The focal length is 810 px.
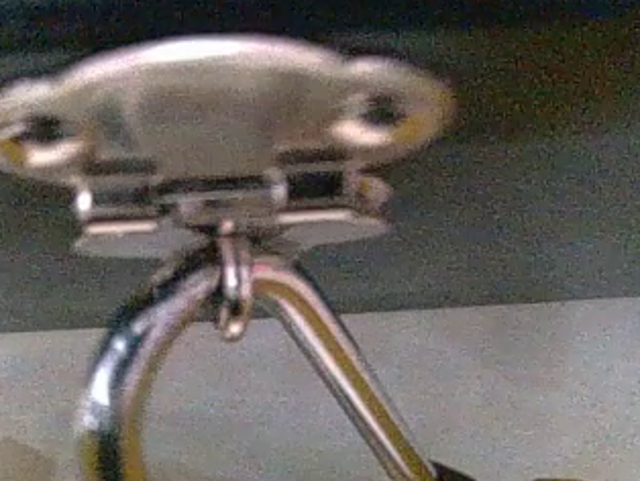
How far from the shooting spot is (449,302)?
0.113 metres

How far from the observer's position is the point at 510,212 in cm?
7.6

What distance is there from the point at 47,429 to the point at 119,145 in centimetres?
6.9

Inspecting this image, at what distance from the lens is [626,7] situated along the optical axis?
1.75 inches

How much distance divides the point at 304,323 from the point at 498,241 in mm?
23

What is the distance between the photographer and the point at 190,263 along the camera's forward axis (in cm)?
6.8

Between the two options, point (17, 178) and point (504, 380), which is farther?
point (504, 380)

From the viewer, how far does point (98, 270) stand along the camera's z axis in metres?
0.083

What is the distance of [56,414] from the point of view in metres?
0.109

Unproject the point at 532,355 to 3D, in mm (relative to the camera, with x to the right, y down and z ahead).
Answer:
(29, 16, 116)

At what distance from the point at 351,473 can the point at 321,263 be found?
36 millimetres

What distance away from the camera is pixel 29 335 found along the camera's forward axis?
0.112m

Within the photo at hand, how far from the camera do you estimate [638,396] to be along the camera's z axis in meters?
0.115

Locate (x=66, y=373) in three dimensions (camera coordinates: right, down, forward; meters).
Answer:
(-0.036, 0.019, 0.110)

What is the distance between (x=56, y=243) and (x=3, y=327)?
1.53 inches

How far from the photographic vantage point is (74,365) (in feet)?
0.364

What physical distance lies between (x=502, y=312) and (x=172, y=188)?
7.0 centimetres

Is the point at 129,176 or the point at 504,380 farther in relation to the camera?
the point at 504,380

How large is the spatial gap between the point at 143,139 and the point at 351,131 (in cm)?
1.4

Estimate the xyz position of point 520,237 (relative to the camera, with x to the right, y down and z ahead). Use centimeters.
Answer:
(2.0, 0.0, 8.4)
